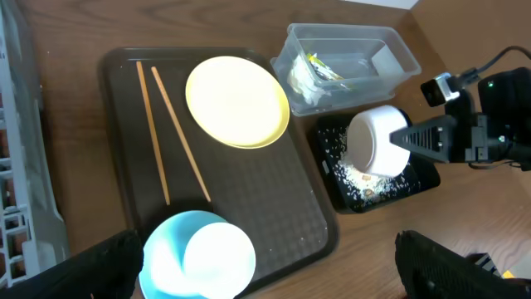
Query: I need to center on the dish rack at (34, 241). Shift left or right?
Result: left
Query: Is 76 centimetres more than the distance from the fingertips to the round yellow plate at (236, 100)? Reply YES or NO.
Result: YES
Query: Horizontally speaking, is the thin wooden chopstick at (153, 69) right of the tool tip? Reply YES or NO.
Result: NO
Query: How do I reposition the tool tip sideways and up or down so it's aimed at the light blue bowl at (164, 285)? Round it. Don't use digits.
Result: left by twelve centimetres, down by twenty-two centimetres
Query: What's the forward offset of the dish rack at (34, 241) from the fingertips along the tool axis? Round it. Don't use digits.
Result: nine centimetres
